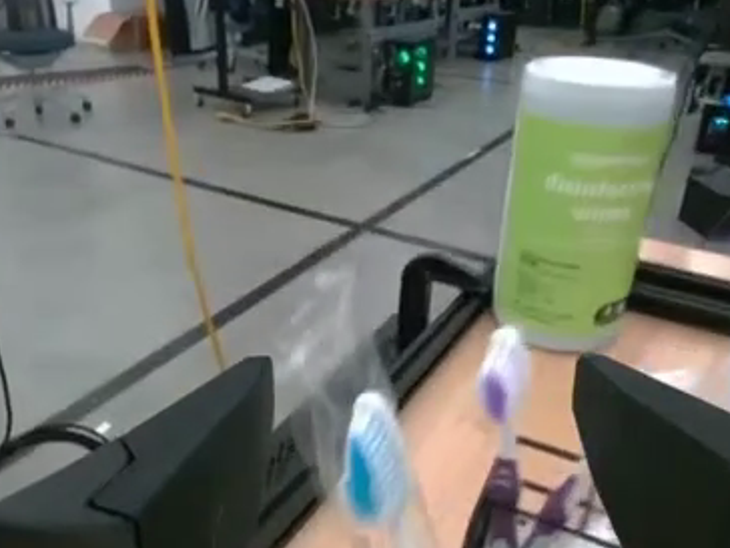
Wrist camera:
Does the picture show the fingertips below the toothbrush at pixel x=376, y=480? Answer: no
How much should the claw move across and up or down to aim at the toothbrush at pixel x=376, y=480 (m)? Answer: left: 0.007 meters, down: 0.037 meters
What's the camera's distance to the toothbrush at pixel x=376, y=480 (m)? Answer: 0.140 meters
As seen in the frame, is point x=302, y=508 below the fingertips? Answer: yes
